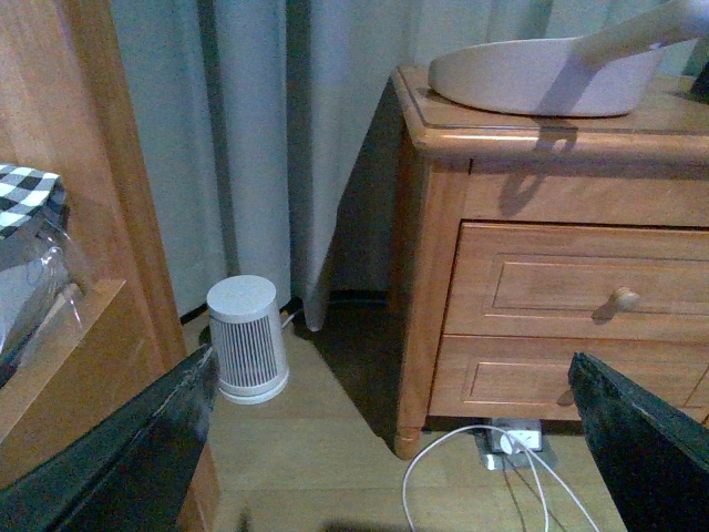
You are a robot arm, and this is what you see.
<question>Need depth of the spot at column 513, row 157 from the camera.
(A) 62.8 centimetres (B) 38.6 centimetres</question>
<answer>(B)</answer>
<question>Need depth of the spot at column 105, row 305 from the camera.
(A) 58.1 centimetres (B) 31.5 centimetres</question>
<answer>(B)</answer>
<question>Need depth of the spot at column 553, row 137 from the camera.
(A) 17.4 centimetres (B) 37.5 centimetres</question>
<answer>(B)</answer>
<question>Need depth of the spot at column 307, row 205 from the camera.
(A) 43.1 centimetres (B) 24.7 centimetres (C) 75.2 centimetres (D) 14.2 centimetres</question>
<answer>(C)</answer>
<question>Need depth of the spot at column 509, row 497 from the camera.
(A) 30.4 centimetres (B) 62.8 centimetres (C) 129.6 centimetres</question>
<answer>(B)</answer>
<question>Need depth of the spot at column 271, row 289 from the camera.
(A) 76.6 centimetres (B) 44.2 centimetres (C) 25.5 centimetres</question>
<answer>(A)</answer>
